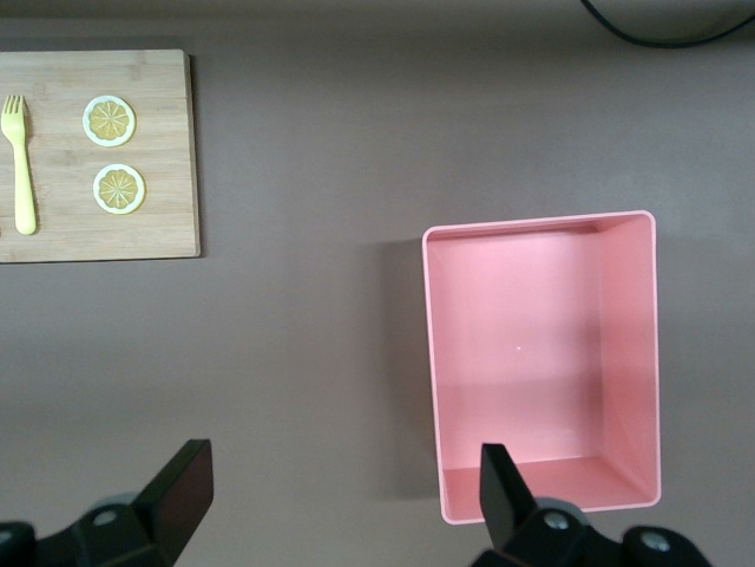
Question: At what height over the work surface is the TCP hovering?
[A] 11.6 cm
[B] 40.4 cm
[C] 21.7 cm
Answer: B

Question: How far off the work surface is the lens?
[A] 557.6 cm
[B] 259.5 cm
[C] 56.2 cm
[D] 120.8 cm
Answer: C

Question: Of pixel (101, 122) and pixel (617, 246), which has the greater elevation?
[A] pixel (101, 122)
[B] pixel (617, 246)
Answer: B

